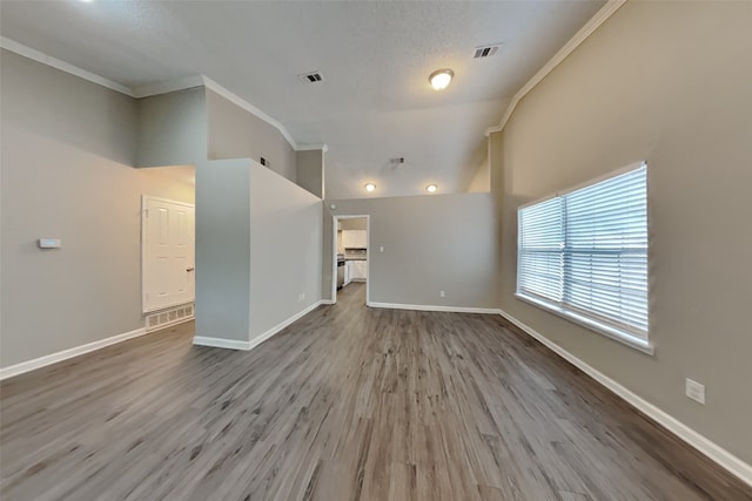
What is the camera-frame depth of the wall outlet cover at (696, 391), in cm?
155.4
